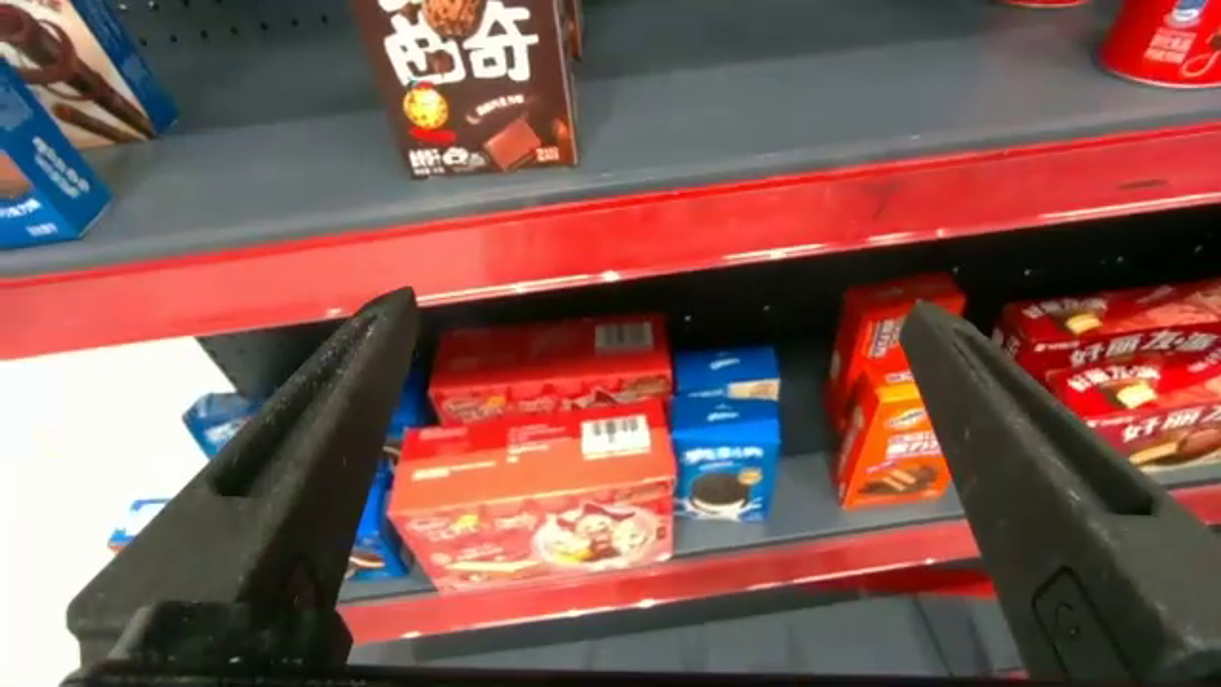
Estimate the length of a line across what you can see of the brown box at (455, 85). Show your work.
Physical size ≈ 8.8 cm
Endpoints: (379, 89), (570, 81)
Size in the image = √((570 - 379)² + (89 - 81)²) = 191 px
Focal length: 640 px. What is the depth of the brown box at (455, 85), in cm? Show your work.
Depth = focal length × physical size / size in the image = 640 × 8.8 / 191 = 29.5 cm
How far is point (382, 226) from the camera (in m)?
0.312
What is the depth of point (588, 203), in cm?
30.9
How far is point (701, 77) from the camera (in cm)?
39.5
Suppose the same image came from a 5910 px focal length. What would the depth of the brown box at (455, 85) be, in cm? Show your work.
Depth = focal length × physical size / size in the image = 5910 × 8.8 / 191 = 272.3 cm
